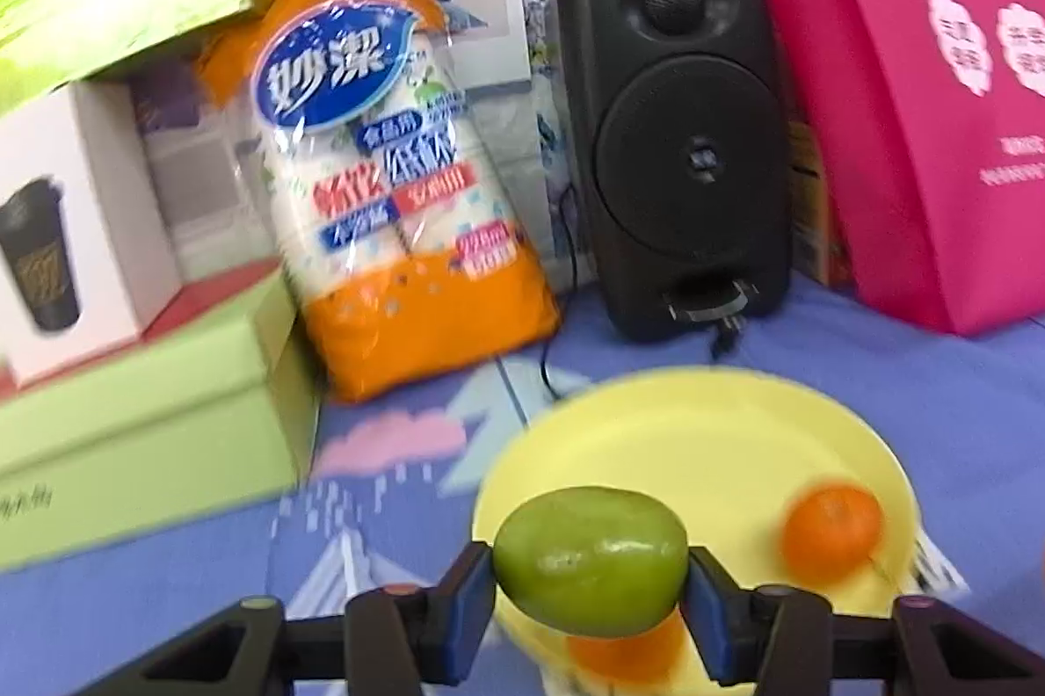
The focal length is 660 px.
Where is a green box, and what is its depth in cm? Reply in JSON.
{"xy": [203, 417], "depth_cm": 27.8}
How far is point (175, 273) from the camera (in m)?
0.361
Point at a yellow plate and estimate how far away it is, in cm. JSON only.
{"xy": [726, 445], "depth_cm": 31.0}
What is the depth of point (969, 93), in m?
0.330
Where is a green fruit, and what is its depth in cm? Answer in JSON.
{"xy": [589, 560], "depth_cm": 13.5}
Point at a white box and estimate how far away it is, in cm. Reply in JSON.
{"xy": [67, 235], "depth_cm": 25.7}
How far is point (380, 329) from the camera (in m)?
0.353
